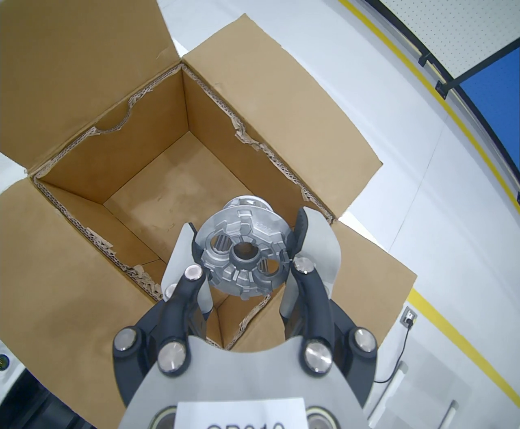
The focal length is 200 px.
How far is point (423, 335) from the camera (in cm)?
117.1
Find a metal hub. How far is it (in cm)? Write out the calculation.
Location: (244, 240)
Edge pixels: (215, 213), (276, 287)
Size in the image = sqrt((276 - 215)^2 + (287 - 213)^2) = 96 px
True size: about 5.5 cm
Distance from the camera = focal length * true size / size in the image = 200 * 5.5 / 96 = 11.5 cm
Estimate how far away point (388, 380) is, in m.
1.062
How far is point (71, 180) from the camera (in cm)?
25.9
